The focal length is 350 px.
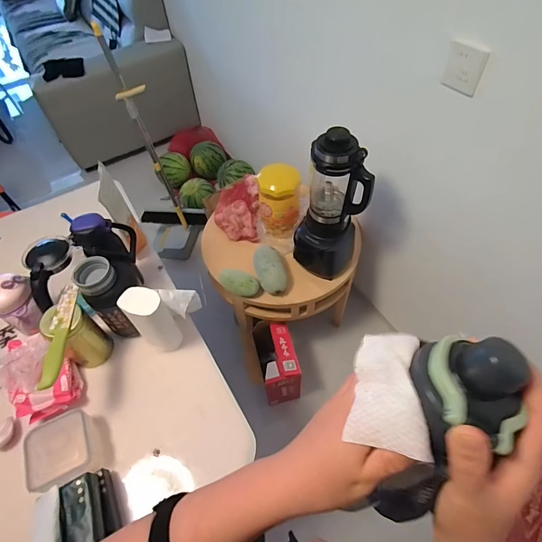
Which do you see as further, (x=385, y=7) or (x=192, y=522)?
(x=385, y=7)

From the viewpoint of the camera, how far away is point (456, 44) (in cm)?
72.6

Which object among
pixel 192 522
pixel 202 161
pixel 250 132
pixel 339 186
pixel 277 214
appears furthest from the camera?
pixel 250 132

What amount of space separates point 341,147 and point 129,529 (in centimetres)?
82.2

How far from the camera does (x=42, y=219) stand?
109.2cm

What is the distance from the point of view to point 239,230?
4.192 ft

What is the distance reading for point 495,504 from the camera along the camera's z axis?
21.7 centimetres

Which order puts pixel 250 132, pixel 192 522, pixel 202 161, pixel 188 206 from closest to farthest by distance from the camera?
pixel 192 522 → pixel 188 206 → pixel 202 161 → pixel 250 132

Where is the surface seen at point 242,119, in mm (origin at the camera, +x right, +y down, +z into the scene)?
(-207, -1111, 2543)

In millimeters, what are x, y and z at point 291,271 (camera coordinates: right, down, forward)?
(71, 3, 1206)

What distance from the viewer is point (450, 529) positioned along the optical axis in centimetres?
23.5

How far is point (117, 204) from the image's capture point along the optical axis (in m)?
0.835

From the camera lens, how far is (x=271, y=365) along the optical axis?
1.216m

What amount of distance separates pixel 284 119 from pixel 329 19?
64.2 cm

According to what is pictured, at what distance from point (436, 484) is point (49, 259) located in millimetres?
783

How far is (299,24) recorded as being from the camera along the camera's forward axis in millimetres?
2133

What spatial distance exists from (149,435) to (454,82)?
98.7 cm

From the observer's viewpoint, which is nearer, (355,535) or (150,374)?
(150,374)

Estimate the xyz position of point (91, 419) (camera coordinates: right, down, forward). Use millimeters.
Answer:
(-344, 285, 666)

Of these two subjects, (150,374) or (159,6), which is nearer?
(150,374)

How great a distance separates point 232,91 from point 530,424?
2.628 m

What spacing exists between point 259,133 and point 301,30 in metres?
0.692

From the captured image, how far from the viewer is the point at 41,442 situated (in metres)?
0.632
